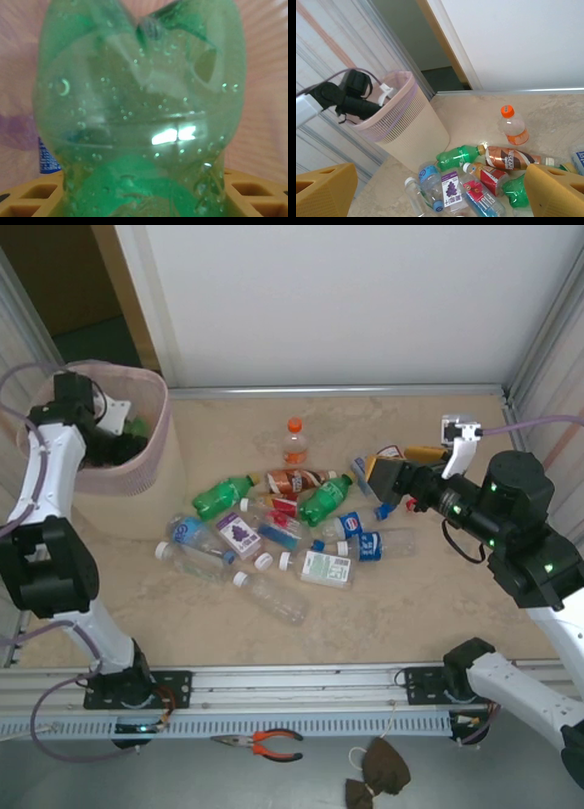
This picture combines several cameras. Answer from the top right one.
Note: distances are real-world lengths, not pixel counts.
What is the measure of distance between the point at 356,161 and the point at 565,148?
0.79 m

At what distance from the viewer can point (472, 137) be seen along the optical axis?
0.65 meters

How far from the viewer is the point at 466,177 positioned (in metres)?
0.46

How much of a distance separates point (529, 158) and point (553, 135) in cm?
12.4

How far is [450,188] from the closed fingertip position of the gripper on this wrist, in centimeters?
45.0

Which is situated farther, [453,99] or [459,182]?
[453,99]

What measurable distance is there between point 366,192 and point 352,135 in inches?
9.69

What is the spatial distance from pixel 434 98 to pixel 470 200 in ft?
2.16

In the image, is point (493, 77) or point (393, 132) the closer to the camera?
point (393, 132)

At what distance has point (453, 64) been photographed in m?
0.91

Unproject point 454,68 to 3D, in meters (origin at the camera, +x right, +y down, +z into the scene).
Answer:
(0.082, -0.203, 0.930)

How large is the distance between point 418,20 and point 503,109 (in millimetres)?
2655

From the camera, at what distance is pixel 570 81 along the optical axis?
2.097ft

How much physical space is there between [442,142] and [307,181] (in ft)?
1.94

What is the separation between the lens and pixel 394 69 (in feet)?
3.00

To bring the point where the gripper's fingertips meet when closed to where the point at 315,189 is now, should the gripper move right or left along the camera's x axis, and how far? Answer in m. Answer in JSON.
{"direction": "left", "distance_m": 0.047}

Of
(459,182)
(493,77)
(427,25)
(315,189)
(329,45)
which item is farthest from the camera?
(427,25)

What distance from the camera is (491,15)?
2.065 ft

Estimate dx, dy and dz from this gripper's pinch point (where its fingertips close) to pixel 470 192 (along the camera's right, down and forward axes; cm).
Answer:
(7.5, 16.7, 32.6)

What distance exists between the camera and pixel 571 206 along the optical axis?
0.203 feet

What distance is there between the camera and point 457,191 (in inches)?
18.92

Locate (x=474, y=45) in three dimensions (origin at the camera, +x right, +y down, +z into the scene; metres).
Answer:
(0.153, -0.268, 0.761)

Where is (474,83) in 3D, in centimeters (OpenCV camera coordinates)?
(18.8, -12.4, 94.1)

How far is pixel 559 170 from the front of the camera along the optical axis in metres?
0.08

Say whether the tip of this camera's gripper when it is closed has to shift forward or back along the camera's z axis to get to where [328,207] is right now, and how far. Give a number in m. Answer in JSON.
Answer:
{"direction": "back", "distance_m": 0.020}

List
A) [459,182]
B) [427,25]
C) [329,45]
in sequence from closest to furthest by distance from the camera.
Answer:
[459,182]
[329,45]
[427,25]

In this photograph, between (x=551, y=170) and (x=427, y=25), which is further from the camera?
(x=427, y=25)
